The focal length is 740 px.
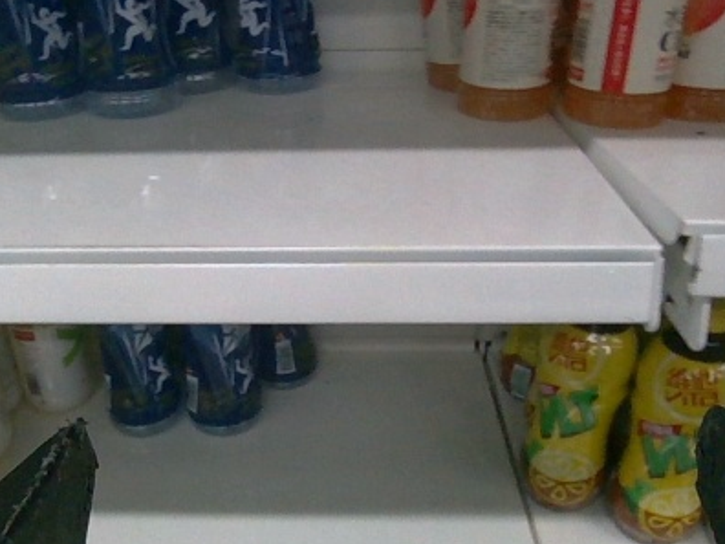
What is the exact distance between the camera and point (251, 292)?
1.131 ft

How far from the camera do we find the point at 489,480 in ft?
2.031

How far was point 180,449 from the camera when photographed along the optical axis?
64.8 cm

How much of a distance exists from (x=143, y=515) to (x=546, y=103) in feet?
1.442

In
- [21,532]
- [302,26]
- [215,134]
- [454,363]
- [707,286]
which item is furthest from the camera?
[454,363]

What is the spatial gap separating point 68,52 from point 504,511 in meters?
0.481

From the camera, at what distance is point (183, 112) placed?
1.766ft

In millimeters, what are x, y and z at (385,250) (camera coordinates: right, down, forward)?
(10, -10, 342)

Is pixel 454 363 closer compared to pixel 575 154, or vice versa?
pixel 575 154

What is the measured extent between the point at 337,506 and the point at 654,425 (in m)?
0.250

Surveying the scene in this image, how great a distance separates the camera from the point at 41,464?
85 millimetres

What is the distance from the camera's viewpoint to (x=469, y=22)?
19.41 inches

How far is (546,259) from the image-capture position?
0.339 m

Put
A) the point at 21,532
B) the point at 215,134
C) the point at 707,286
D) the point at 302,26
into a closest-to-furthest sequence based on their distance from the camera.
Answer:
the point at 21,532 → the point at 707,286 → the point at 215,134 → the point at 302,26

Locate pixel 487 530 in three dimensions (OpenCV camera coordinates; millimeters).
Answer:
(97, 201, 571)

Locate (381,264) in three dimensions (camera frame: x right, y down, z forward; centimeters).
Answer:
(0.8, -0.3, 34.3)

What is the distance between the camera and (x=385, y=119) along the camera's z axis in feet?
1.687

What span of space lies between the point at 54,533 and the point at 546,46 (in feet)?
1.542

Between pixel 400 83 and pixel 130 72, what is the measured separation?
21.2cm

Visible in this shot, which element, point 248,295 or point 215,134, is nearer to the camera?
point 248,295

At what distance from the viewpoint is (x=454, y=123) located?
50.4 cm

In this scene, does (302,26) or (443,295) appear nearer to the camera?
(443,295)

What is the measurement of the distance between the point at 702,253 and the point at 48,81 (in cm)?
43.4
